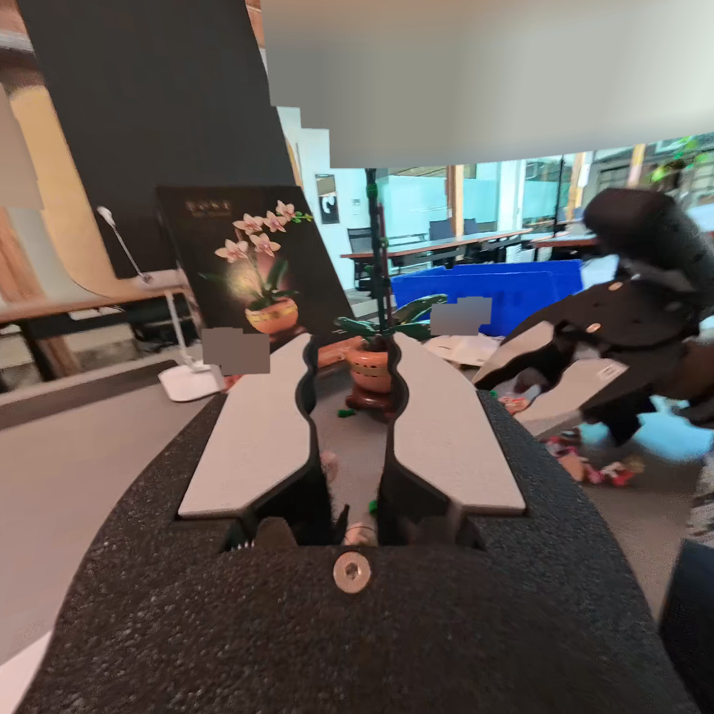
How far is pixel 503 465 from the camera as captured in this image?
0.071m

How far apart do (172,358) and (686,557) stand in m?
0.764

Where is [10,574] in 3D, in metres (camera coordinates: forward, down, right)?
(0.196, 0.140, -0.225)

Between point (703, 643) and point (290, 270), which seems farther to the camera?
point (290, 270)

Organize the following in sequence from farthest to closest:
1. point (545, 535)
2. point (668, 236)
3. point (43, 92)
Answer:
point (43, 92)
point (668, 236)
point (545, 535)

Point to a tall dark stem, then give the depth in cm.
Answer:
[376,244], 27.3 cm

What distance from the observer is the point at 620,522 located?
0.623 ft

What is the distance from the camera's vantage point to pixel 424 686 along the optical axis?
0.039 metres

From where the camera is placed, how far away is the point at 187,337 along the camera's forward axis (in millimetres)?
2127

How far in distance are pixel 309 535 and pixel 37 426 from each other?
0.425m

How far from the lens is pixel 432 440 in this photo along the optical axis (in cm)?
7.7

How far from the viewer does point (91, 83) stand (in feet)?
1.199

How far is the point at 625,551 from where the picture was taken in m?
0.174

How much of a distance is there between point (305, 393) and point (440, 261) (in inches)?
147.48

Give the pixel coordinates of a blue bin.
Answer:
(486, 292)

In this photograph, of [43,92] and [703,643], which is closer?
[703,643]

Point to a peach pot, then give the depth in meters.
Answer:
(368, 364), 0.295 meters

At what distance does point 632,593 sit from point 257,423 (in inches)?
3.17

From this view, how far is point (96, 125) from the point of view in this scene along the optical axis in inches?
14.44

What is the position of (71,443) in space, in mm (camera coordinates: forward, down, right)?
(341, 97, -320)
